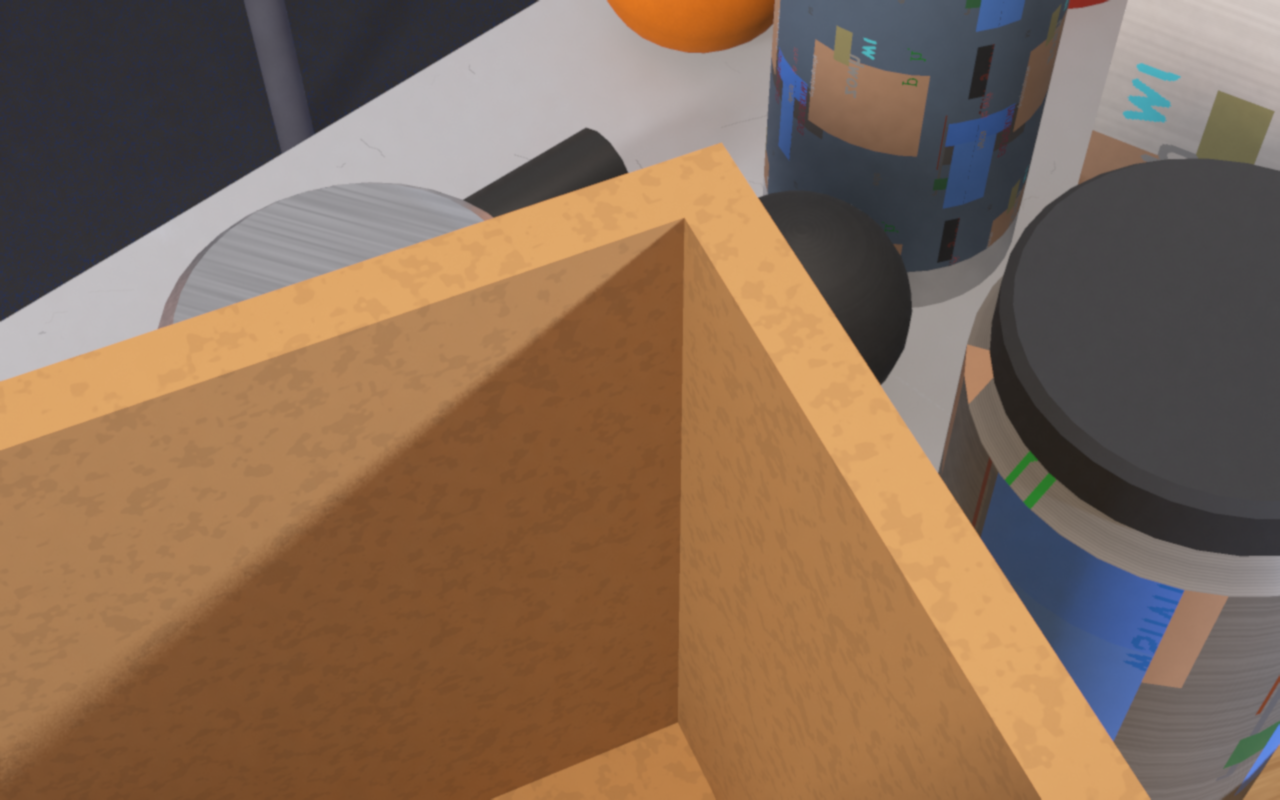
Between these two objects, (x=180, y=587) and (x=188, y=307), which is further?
(x=188, y=307)

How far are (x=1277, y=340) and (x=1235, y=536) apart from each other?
1.40 inches

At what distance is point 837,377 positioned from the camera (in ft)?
0.793

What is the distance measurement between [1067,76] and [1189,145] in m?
0.187

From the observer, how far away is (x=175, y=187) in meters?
1.383

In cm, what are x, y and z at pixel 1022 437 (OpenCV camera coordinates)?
(6.3, 0.6, 29.4)

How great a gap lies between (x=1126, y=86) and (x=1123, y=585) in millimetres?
103

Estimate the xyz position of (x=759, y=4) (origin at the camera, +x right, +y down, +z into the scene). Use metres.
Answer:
(0.034, -0.111, 0.497)

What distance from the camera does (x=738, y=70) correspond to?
20.64 inches

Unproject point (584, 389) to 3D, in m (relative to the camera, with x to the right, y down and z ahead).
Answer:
(-0.009, -0.002, 0.282)

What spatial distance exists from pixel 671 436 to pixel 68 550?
101mm

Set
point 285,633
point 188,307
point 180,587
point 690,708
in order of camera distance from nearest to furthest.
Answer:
point 180,587
point 285,633
point 188,307
point 690,708

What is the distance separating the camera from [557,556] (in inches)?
12.51

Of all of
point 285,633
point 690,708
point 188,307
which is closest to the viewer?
point 285,633

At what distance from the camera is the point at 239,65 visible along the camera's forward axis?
4.800 feet

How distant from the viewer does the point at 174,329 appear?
0.814 ft

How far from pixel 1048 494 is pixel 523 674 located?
0.111m

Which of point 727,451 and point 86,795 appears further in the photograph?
point 86,795

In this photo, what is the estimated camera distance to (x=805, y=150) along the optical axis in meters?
0.440

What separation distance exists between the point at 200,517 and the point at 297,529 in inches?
0.70

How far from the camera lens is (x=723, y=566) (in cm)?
30.8

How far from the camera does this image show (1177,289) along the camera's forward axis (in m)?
0.297

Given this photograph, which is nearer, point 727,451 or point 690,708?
point 727,451
